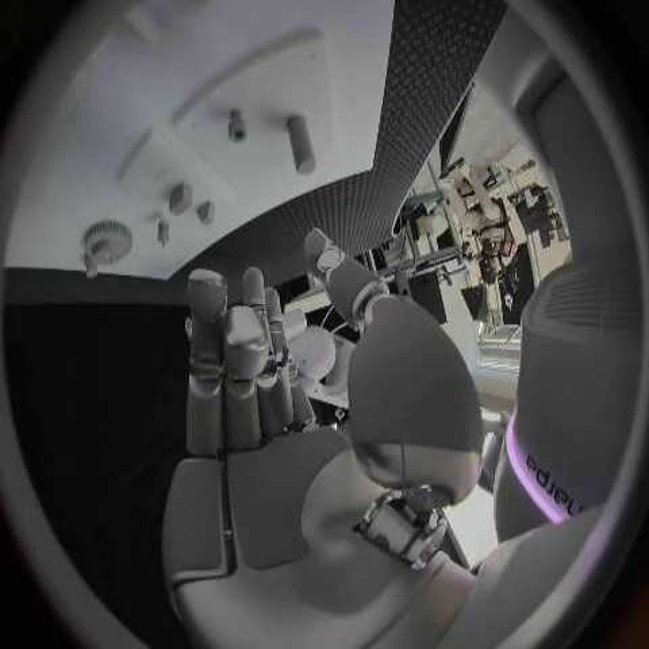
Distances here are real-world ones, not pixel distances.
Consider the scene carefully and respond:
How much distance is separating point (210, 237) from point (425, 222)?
52.38 inches

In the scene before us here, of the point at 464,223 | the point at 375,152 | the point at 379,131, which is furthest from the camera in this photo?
the point at 464,223

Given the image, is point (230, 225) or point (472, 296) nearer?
point (230, 225)

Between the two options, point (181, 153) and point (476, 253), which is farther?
point (476, 253)

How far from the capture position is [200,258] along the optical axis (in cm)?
27.1

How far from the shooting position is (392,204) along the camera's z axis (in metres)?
0.331

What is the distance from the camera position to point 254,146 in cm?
12.5

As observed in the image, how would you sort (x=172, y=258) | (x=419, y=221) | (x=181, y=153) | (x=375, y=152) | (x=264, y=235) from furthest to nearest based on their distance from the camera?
(x=419, y=221) → (x=264, y=235) → (x=172, y=258) → (x=375, y=152) → (x=181, y=153)

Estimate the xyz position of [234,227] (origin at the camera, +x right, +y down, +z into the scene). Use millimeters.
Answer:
(-126, -114, 236)

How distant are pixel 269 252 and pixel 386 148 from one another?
0.278 meters

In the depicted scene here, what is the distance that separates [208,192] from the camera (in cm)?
14.9

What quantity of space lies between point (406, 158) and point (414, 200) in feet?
3.247

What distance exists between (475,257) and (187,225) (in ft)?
9.564

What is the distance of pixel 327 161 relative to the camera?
178 millimetres

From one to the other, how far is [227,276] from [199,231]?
20.3 cm

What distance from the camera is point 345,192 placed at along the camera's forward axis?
0.256m

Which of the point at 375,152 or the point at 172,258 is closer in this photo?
the point at 375,152

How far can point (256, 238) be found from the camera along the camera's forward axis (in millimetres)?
298

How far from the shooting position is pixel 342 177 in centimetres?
21.6

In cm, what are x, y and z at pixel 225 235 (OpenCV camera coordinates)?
(-14.6, -10.9, 24.4)

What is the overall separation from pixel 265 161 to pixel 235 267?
260 mm

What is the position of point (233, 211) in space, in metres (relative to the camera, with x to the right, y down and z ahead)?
(-0.112, -0.116, 0.200)

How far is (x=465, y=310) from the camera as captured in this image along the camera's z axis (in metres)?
2.640
